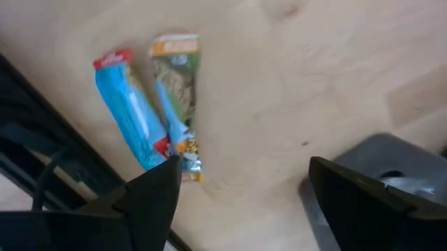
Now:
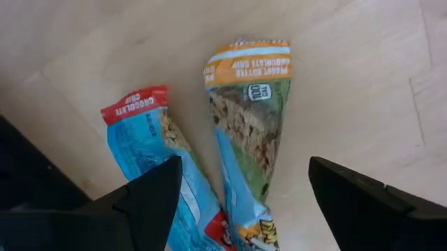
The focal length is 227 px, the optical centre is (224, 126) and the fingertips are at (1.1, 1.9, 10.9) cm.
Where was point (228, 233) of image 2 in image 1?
[169, 149]
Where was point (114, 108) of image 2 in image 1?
[100, 60]
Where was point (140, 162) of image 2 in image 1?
[115, 95]
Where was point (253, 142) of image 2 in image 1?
[177, 87]
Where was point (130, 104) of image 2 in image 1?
[109, 58]
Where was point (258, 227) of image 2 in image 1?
[186, 143]
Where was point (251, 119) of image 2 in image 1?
[175, 74]
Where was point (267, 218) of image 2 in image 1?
[191, 136]
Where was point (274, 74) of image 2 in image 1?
[188, 49]
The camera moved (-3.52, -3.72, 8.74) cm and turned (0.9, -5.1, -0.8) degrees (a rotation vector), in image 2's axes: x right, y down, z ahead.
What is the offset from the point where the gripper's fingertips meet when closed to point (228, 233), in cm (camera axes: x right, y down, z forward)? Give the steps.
In image 1: (169, 149)
Lens distortion: small
Without the rotation = (169, 149) rotated by (-0.9, 5.1, 0.8) degrees = (190, 152)
Shift in y = 152 − 233 = -81 px
Pixels from centre = 152 − 126 = 26 px
Depth = (focal length × move down − pixels from centre × move ahead) ÷ shift = (227 × (-3.72) − 26 × 8.74) ÷ (-81) = (-844.44 − 227.24) ÷ (-81) = -1071.68 ÷ (-81) = 13.2 cm
Right of the camera = (x − centre x) × depth ÷ focal length = (228 − 224) × 13.2 ÷ 227 = 0.2 cm
Down from the camera = (y − centre y) × depth ÷ focal length = (233 − 126) × 13.2 ÷ 227 = 6.2 cm
From the fingertips = (right, down, depth) − fingertips = (0.2, 6.2, 13.2) − (1.1, 1.9, 10.9) = (-0.9, 4.3, 2.3) cm
Between the fingers? no
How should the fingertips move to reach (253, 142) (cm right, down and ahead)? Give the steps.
In image 1: (177, 87)
Lens distortion: small
Without the rotation = (177, 87) rotated by (-0.9, 5.1, 0.8) degrees = (198, 91)
Shift in x = 198 − 253 = -55 px
Pixels from centre = 198 − 224 = -26 px
Depth = (focal length × move right − pixels from centre × move ahead) ÷ shift = (227 × (-3.52) − (-26) × 8.74) ÷ (-55) = (-799.04 − (-227.24)) ÷ (-55) = -571.8 ÷ (-55) = 10.4 cm
Right of the camera = (x − centre x) × depth ÷ focal length = (253 − 224) × 10.4 ÷ 227 = 1.3 cm
Down from the camera = (y − centre y) × depth ÷ focal length = (142 − 126) × 10.4 ÷ 227 = 0.7 cm
From the fingertips = (right, down, depth) − fingertips = (1.3, 0.7, 10.4) − (1.1, 1.9, 10.9) = (0.2, -1.2, -0.5) cm
Between the fingers? maybe
